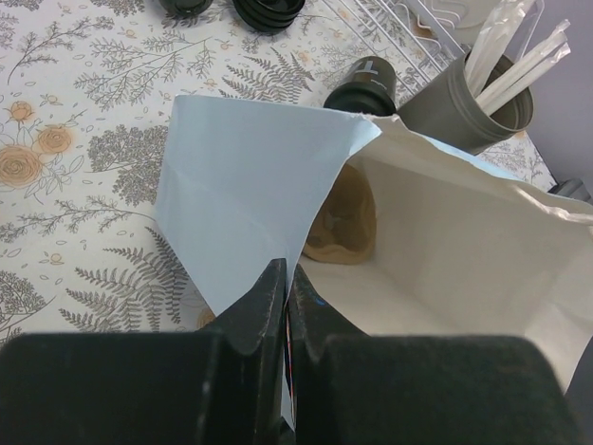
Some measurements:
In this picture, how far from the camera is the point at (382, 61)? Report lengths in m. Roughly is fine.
Around 0.47 meters.

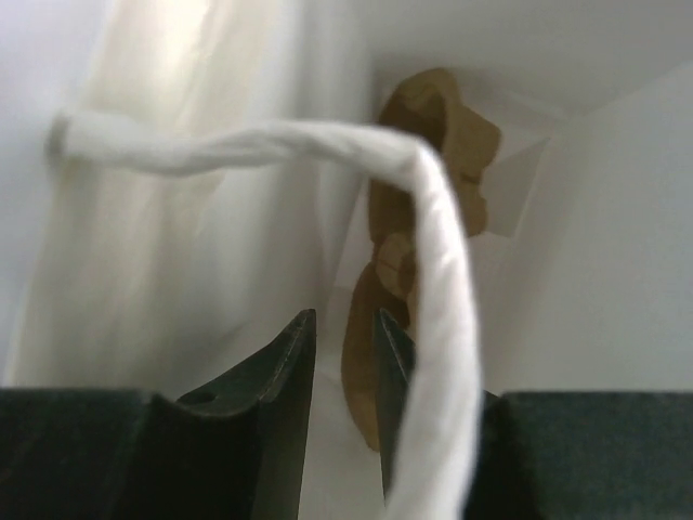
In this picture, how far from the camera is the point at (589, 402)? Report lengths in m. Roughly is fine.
Around 0.03 meters.

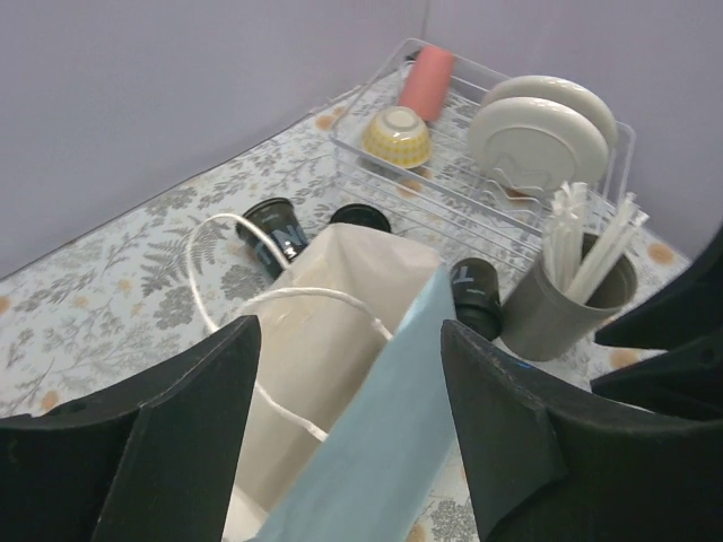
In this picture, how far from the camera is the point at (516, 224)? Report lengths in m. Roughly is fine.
Around 0.63 meters.

